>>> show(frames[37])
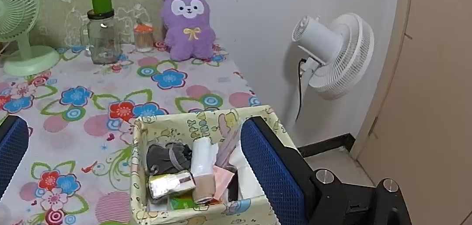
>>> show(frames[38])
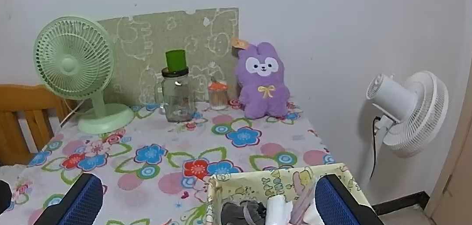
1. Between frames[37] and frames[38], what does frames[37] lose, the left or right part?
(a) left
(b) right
a
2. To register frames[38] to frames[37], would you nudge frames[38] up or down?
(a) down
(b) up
b
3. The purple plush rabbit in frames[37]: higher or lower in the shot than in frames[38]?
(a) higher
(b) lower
a
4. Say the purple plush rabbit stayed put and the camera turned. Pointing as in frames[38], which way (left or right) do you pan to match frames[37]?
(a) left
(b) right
b
